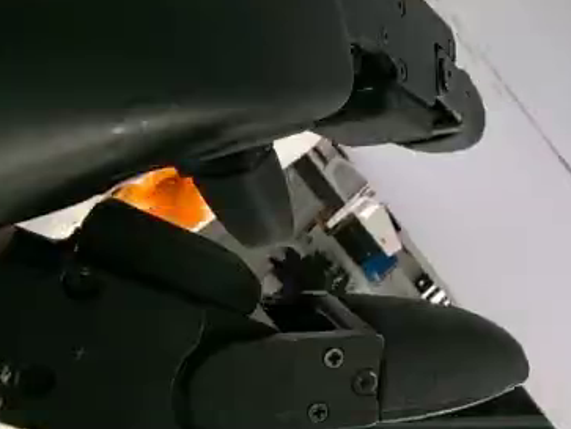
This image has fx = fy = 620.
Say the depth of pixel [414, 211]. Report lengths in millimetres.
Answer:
893 mm.
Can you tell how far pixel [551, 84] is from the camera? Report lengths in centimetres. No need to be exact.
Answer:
58 cm.
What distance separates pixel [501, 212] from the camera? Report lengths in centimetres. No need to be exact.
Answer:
74 cm.
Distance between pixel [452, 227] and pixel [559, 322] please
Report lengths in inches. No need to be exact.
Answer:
8 in.
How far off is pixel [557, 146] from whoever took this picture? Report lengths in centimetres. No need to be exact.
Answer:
62 cm.
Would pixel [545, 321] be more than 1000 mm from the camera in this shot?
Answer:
No.
